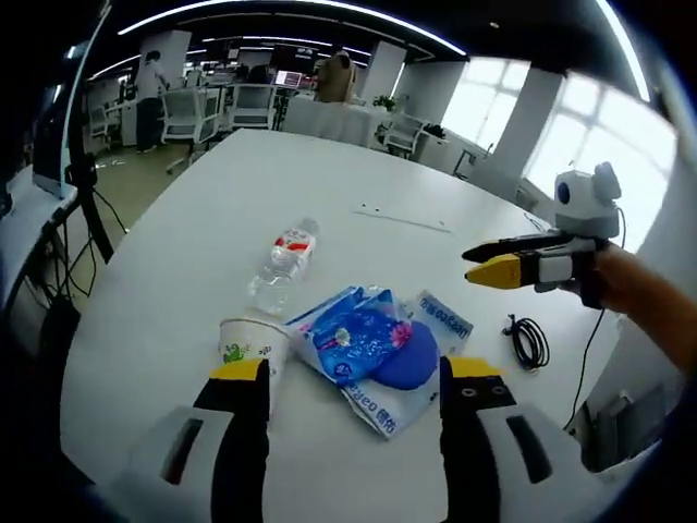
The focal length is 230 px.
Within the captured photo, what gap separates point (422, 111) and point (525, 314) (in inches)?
216.64

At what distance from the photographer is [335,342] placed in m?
0.235

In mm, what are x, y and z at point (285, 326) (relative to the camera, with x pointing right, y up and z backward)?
(-82, -80, -257)

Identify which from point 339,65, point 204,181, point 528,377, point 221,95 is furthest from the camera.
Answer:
point 221,95

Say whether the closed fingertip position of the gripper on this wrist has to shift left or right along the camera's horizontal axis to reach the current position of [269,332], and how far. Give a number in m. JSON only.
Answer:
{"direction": "left", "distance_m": 0.072}

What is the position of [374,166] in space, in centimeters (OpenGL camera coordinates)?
(7.0, 34.0, -79.2)

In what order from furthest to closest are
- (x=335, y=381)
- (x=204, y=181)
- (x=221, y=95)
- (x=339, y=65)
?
(x=221, y=95) → (x=339, y=65) → (x=204, y=181) → (x=335, y=381)

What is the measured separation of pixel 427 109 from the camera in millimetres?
4218

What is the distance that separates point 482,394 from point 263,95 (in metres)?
2.754

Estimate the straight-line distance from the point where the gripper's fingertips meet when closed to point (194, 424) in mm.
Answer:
93

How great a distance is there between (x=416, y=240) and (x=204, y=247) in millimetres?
414

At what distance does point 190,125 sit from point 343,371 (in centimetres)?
235.4

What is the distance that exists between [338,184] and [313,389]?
503mm

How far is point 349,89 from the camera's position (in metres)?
2.050

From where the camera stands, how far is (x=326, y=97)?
6.719 feet

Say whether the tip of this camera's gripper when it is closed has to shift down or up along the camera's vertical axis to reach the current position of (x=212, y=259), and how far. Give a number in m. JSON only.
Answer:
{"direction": "up", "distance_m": 0.049}

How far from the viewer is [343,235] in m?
0.423

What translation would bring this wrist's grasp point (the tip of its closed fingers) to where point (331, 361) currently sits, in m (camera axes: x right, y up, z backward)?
(-0.021, -0.053, -0.092)

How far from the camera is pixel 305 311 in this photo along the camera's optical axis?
11.17 inches

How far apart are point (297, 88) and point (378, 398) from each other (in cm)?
353.5

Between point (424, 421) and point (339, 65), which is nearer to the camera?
point (424, 421)

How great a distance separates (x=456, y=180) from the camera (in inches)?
42.80

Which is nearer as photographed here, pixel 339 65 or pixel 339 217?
pixel 339 217

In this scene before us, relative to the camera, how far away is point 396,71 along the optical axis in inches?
165.00

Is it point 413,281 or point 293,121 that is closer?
point 413,281

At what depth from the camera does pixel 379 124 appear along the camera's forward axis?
2897 mm

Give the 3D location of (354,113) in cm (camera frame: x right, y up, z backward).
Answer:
(-0.2, 73.9, -100.3)
